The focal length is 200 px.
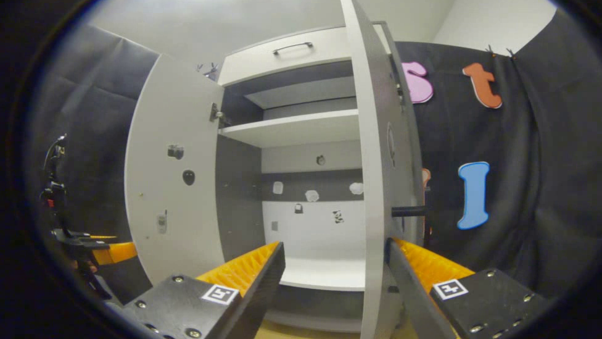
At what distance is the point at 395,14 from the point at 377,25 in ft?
4.818

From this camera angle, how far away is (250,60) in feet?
1.622

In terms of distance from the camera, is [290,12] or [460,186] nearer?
[460,186]

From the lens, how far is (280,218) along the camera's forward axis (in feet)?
2.537

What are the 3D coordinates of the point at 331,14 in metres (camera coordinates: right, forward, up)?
(0.184, 1.145, 1.446)

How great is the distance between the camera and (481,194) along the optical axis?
1.689 feet

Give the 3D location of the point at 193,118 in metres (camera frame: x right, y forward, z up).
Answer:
(-0.268, 0.419, 0.133)

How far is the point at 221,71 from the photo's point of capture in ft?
1.713

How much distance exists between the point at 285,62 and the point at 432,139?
1.910 ft

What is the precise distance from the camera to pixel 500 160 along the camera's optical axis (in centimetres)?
48.0

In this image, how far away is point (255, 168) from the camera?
2.454 feet

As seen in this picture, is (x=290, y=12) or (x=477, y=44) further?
(x=290, y=12)

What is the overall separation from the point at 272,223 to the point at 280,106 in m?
0.536

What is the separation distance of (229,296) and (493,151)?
2.947ft

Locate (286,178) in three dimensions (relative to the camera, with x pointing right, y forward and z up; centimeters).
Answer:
(-5.7, 77.1, -4.1)

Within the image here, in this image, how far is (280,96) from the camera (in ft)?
2.101

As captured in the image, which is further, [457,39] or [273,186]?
[457,39]

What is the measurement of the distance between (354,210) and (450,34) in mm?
1896

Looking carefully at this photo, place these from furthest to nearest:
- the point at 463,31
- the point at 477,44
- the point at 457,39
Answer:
the point at 457,39, the point at 463,31, the point at 477,44

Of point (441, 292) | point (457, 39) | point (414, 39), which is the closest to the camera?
point (441, 292)

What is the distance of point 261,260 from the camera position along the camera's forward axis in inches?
4.89

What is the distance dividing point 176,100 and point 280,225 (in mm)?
626

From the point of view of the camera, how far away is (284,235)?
0.765m
